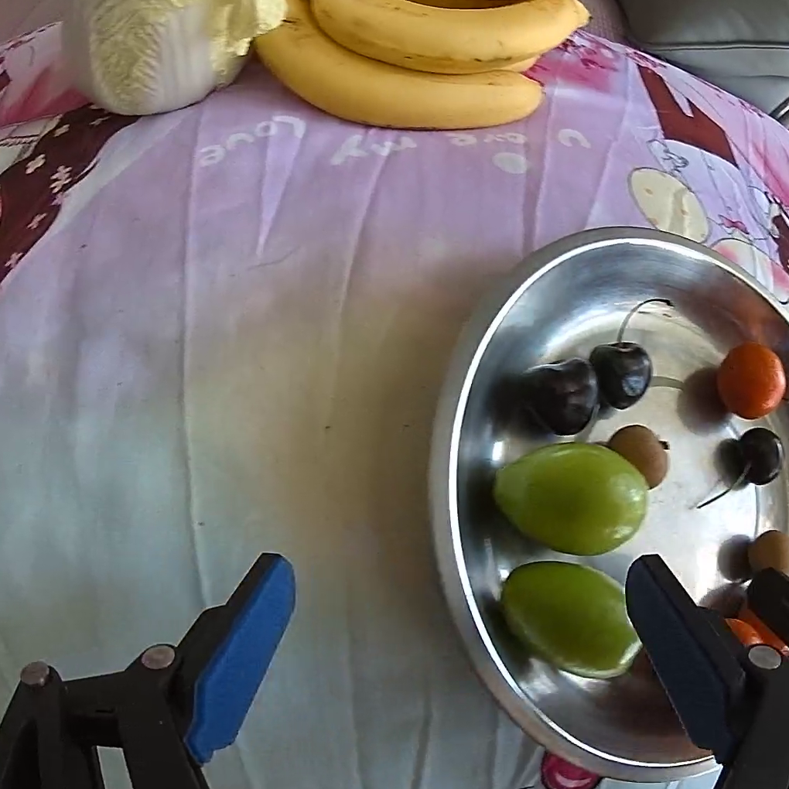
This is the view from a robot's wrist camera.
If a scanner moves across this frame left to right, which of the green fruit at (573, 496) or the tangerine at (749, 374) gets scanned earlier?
The green fruit
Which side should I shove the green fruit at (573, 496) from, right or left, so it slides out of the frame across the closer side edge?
Left
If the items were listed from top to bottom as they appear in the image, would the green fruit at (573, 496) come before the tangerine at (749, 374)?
No
